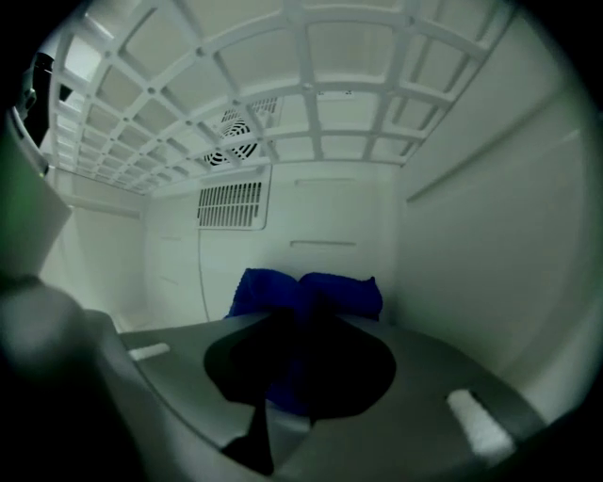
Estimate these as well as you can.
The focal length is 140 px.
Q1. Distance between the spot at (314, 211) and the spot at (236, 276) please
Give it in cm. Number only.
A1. 10.1

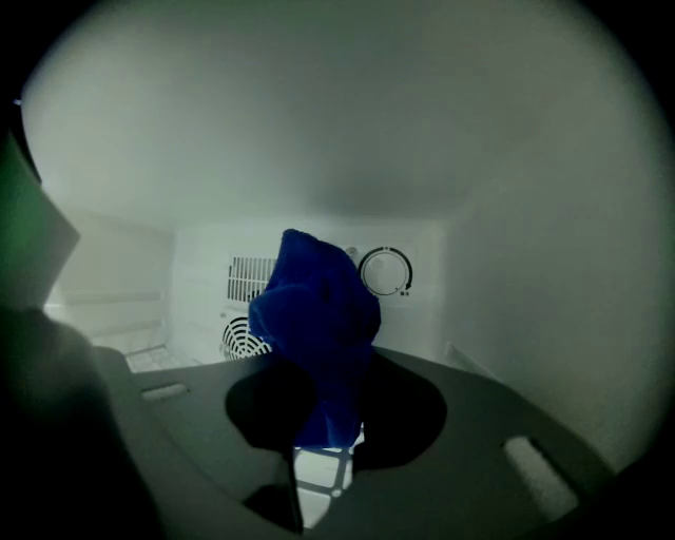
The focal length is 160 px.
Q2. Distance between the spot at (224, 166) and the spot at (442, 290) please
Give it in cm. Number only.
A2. 17.8

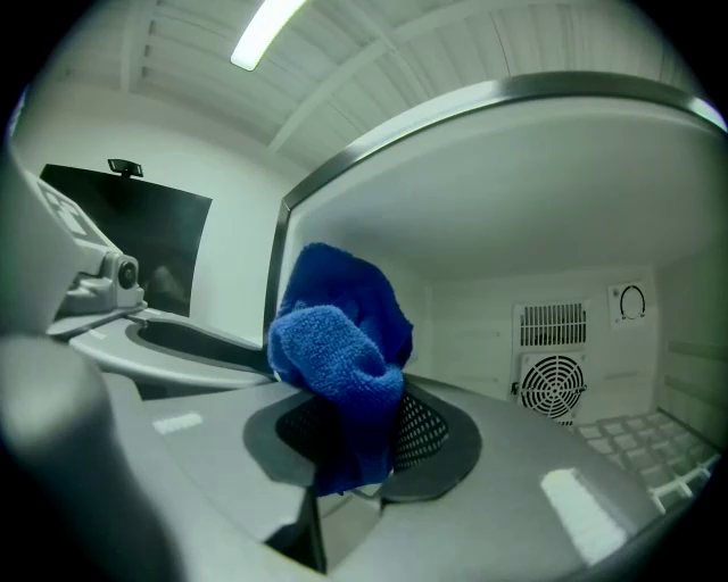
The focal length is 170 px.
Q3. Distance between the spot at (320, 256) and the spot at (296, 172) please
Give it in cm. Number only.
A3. 216.1

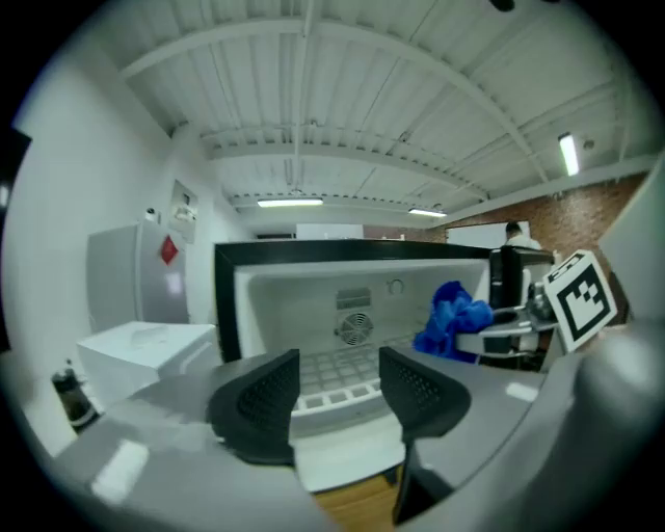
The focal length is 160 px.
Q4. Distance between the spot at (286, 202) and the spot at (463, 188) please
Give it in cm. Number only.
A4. 358.1

